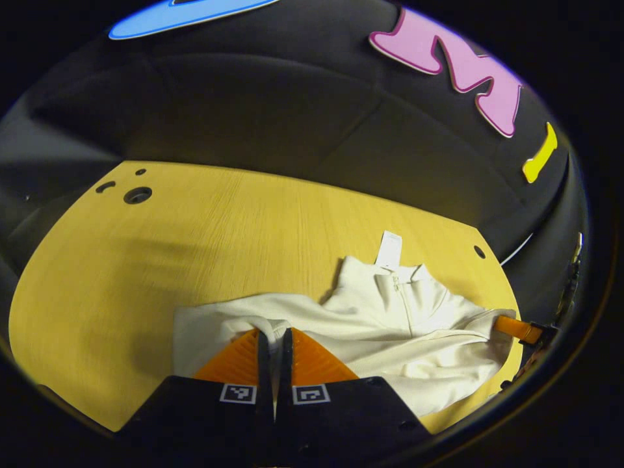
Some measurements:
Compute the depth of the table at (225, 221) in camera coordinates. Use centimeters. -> around 28.3 cm
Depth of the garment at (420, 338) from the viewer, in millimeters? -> around 214 mm
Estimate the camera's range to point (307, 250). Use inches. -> around 11.4 in
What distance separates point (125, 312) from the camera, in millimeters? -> around 138 mm
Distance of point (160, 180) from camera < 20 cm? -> no
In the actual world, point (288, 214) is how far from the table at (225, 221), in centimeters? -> around 10.1 cm
